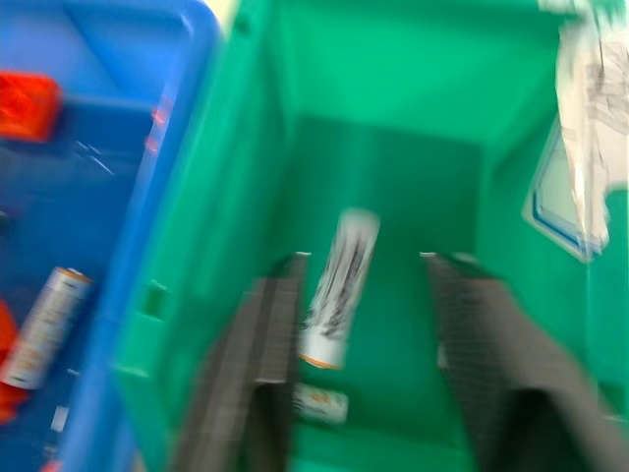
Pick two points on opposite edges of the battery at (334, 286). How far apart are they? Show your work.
Real size ≈ 2.1 cm
Edge pixels: (318, 282), (361, 294)
Size in the image = √((361 - 318)² + (294 - 282)²) = 45 px
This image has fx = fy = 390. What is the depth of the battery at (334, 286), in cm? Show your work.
Depth = focal length · real size / size in the image = 390 · 2.1 / 45 = 18.2 cm
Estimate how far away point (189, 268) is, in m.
0.113
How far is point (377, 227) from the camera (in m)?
0.204
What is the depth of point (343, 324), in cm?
17.6
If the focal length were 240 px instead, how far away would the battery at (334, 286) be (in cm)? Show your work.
Depth = focal length · real size / size in the image = 240 · 2.1 / 45 = 11.2 cm
